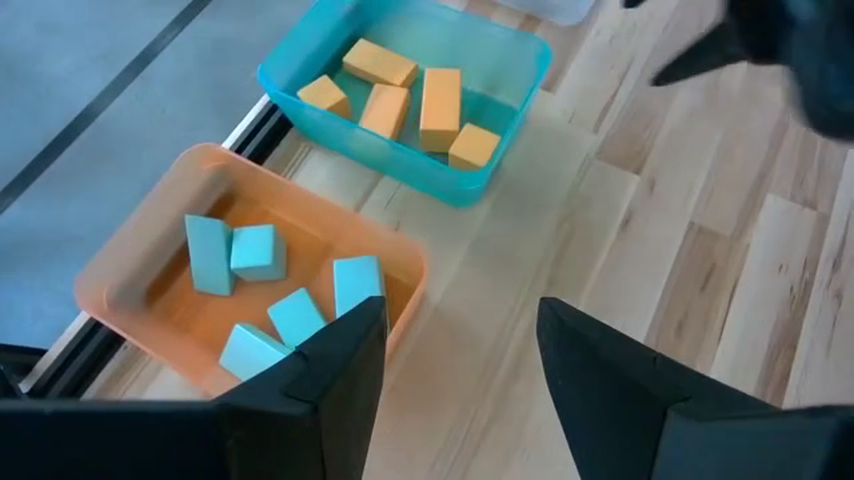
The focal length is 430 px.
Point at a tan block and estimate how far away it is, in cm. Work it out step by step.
Pixel: (443, 79)
Endpoints: (437, 151), (445, 68)
Span in the image = √((445 - 437)² + (151 - 68)²) = 83 px
Actual span ≈ 6.7 cm
Depth = focal length × actual span / span in the image = 430 × 6.7 / 83 = 34.7 cm
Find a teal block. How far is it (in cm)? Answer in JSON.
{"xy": [208, 232], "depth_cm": 29.3}
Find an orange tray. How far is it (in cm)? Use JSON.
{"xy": [135, 292], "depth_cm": 29.5}
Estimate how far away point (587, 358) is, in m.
0.08
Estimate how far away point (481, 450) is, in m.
0.27
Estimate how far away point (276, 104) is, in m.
0.33
